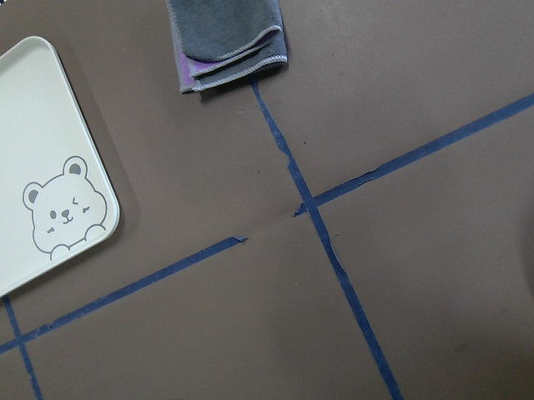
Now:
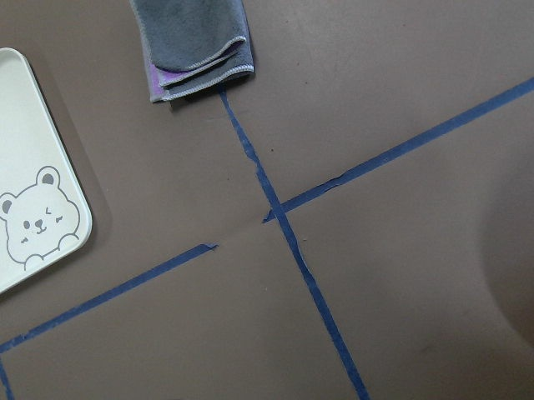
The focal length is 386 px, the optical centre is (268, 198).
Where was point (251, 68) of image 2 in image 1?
[285, 59]
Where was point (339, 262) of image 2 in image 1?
[372, 258]
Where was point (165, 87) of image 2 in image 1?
[196, 78]
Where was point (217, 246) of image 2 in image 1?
[246, 239]
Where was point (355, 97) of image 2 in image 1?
[392, 89]
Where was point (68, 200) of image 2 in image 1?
[95, 190]
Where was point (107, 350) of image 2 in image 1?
[133, 341]
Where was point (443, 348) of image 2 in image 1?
[479, 347]
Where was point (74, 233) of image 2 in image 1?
[101, 224]
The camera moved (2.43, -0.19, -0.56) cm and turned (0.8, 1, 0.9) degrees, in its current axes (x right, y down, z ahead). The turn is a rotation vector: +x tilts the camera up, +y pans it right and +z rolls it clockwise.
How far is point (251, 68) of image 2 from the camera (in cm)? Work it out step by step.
Same point in image 1: (285, 59)
Lens distortion: small
Corrected for the turn = (285, 59) rotated by (-0.8, -1, -0.9) degrees = (276, 65)
Parallax in x = 276 - 251 = 25 px
Pixels from centre = 276 - 268 = 8 px
Depth = (focal length × move right - pixels from centre × move ahead) / parallax = (386 × 2.43 - 8 × (-0.56)) / 25 = (937.98 - (-4.48)) / 25 = 942.46 / 25 = 37.7 cm
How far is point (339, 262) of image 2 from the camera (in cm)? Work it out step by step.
Same point in image 1: (372, 258)
Lens distortion: small
Corrected for the turn = (372, 258) rotated by (-0.8, -1, -0.9) degrees = (366, 262)
Parallax in x = 366 - 339 = 27 px
Pixels from centre = 366 - 268 = 98 px
Depth = (focal length × move right - pixels from centre × move ahead) / parallax = (386 × 2.43 - 98 × (-0.56)) / 27 = (937.98 - (-54.88)) / 27 = 992.86 / 27 = 36.8 cm
